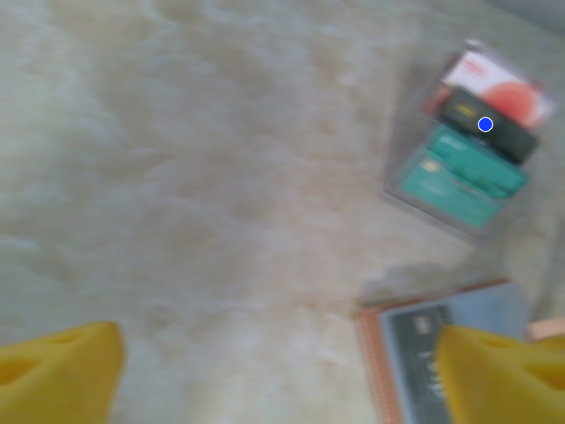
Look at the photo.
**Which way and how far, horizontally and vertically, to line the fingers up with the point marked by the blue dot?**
6.5 inches to the right, 0.7 inches up

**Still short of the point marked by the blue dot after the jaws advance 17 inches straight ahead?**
no

